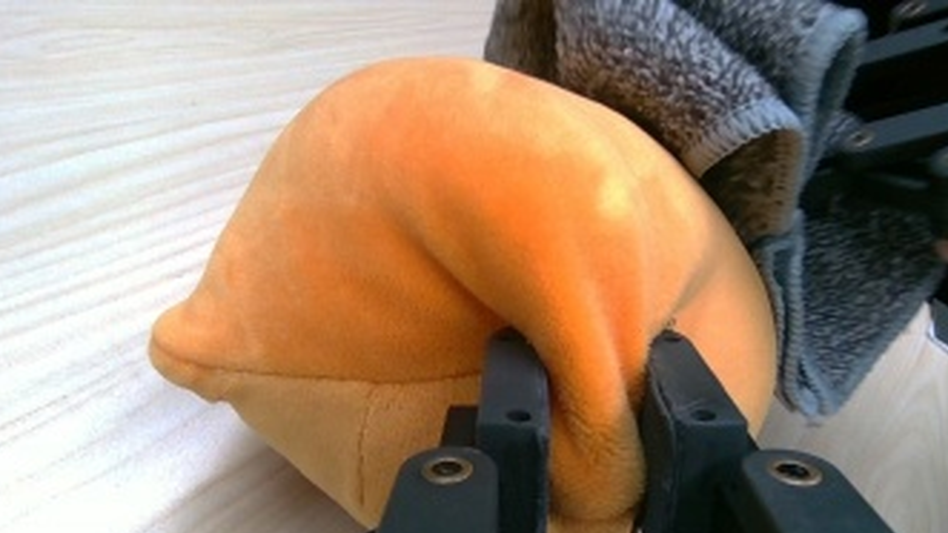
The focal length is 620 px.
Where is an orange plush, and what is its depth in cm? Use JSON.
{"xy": [465, 207], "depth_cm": 8.7}
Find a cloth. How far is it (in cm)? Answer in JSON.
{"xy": [726, 73], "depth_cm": 12.8}
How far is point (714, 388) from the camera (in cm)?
8.3
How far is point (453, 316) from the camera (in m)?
0.098
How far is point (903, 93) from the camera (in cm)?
16.1
